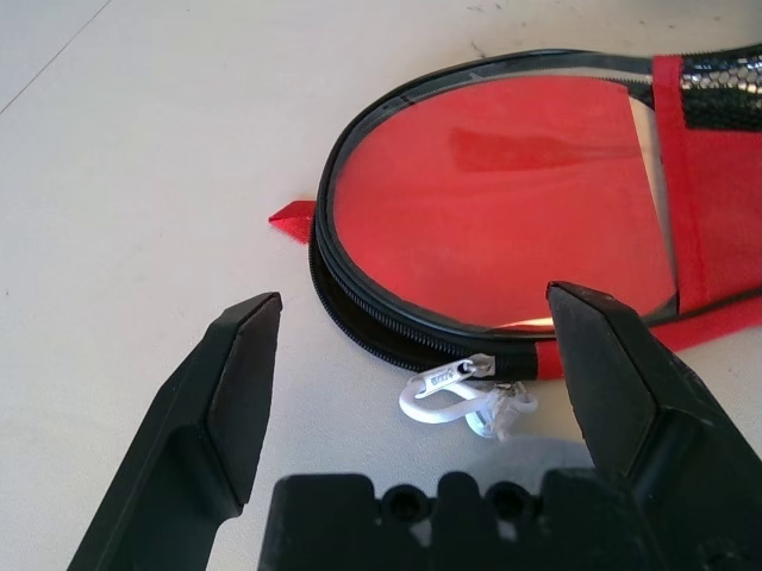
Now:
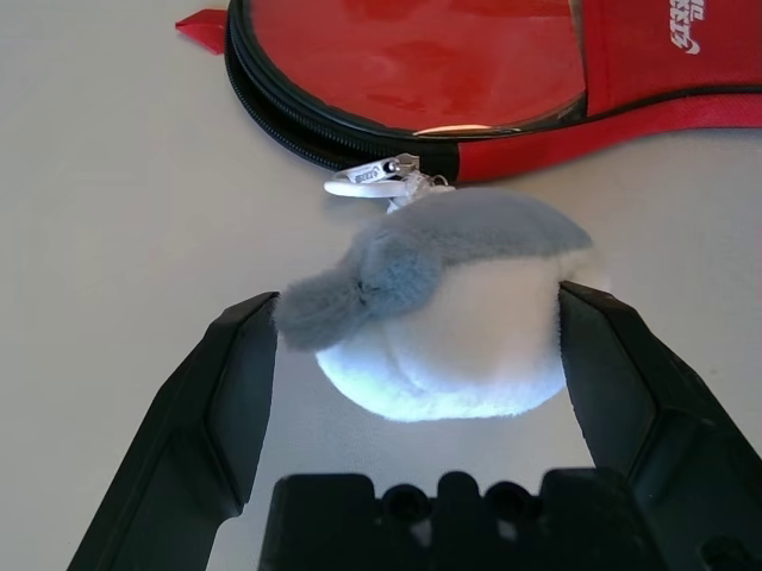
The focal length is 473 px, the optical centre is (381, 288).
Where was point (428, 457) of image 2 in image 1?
out of view
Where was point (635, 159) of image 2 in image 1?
[742, 355]
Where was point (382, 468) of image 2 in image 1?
out of view
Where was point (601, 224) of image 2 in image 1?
hidden
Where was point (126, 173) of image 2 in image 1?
hidden
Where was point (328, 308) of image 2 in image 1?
out of view
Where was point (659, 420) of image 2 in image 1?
on the gripper
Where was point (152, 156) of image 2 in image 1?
hidden
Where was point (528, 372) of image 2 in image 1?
out of view
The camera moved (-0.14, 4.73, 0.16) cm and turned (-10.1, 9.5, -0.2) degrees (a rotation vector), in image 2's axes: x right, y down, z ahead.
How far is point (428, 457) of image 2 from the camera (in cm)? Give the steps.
In image 1: out of view, so can't triangulate
Depth by eye ≈ 15.8 cm
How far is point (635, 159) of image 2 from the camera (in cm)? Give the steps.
In image 1: (742, 355)
Lens distortion: small
Without the rotation = (742, 355) rotated by (10.1, -9.5, 0.2) degrees = (628, 269)
Shift in y = 269 − 159 = 110 px
Pixels from centre = 269 − 288 = -19 px
Depth = (focal length × move down − pixels from centre × move ahead) ÷ shift = (473 × 4.73 − (-19) × 0.16) ÷ 110 = (2237.29 − (-3.04)) ÷ 110 = 2240.33 ÷ 110 = 20.4 cm
